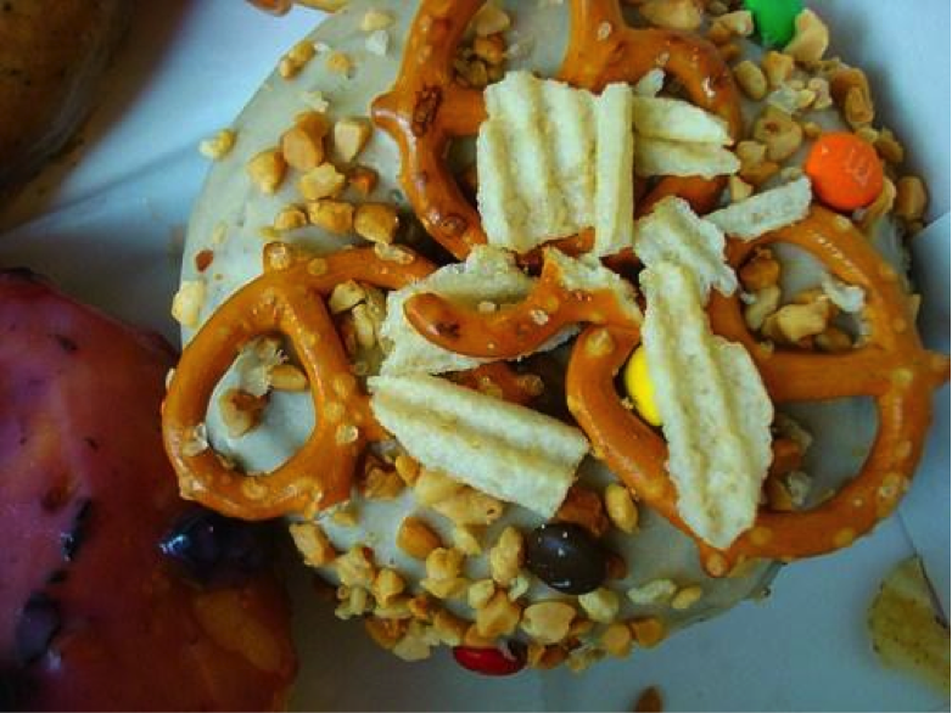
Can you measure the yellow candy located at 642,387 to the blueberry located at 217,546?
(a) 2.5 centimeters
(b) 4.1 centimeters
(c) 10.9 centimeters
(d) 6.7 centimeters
d
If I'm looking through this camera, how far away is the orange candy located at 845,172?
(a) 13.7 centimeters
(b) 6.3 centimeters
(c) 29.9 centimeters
c
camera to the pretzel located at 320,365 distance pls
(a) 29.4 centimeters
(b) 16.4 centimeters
a
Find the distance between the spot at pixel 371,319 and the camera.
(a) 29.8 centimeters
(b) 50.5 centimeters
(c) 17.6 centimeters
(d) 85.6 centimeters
a
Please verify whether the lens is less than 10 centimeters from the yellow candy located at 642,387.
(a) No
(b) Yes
a
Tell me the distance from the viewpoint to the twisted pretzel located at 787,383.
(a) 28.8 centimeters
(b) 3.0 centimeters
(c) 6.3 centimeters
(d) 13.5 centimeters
a
